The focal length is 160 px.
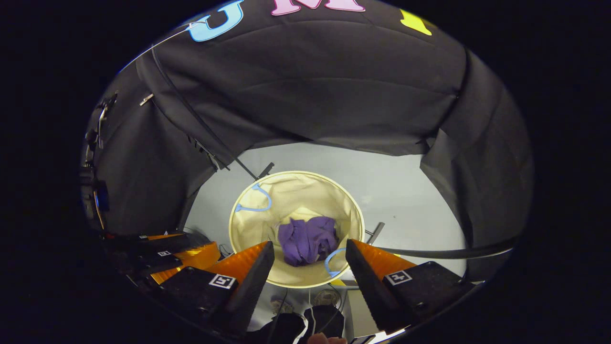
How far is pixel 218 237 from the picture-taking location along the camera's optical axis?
2.830 feet

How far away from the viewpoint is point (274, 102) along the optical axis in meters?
0.672

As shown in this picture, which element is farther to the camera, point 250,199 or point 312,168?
point 312,168

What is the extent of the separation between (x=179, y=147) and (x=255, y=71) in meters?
0.806

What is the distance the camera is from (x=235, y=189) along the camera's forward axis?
1.008m

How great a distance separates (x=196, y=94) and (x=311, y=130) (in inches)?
29.21

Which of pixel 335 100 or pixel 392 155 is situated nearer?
pixel 335 100

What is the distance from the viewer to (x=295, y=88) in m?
0.586

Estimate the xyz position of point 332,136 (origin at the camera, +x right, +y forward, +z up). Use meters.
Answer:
(0.165, 0.929, 0.281)

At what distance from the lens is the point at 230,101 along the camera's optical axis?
0.649 meters

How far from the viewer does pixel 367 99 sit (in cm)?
60.9

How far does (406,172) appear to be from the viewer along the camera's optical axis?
94.7 centimetres

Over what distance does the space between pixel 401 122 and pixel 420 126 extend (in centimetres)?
15.9

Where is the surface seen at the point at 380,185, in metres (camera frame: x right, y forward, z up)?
(0.491, 0.931, -0.072)

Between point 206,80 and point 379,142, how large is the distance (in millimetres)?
1128

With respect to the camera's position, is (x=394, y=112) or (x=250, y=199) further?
(x=394, y=112)

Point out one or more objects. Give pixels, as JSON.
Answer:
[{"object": "round cream laundry hamper", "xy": [296, 191]}, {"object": "dark rail", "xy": [430, 251]}, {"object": "crumpled purple garment", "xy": [307, 240]}]

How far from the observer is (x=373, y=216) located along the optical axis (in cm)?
84.1
